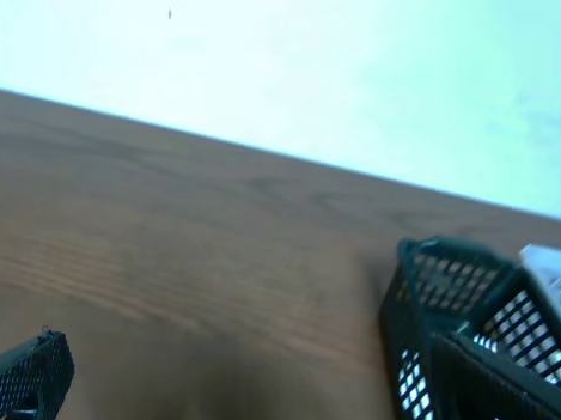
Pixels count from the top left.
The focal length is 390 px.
left or right for the black basket near (459, 314)
Answer:
right
how much further forward from fingertips to the black basket near (459, 314)
In inches, please. Digits only.
Answer:
9.5
